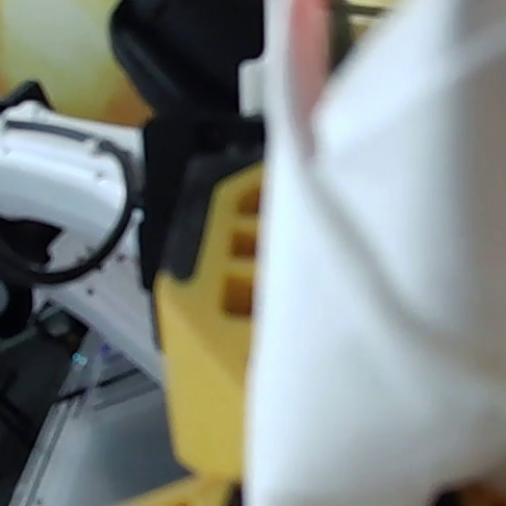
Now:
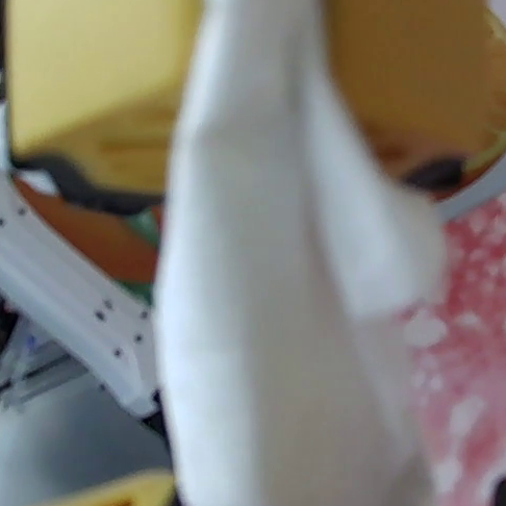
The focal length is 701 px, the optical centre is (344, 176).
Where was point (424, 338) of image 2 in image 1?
hidden
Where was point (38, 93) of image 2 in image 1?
moved
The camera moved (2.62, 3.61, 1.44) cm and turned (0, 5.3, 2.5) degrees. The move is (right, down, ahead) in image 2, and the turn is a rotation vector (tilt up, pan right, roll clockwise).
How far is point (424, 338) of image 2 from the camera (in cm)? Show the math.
Same point in image 1: hidden, so can't triangulate
Estimated depth ≈ 58.8 cm
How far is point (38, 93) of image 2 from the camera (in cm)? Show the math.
Same point in image 1: it moved, so can't triangulate
Estimated depth ≈ 7.4 cm
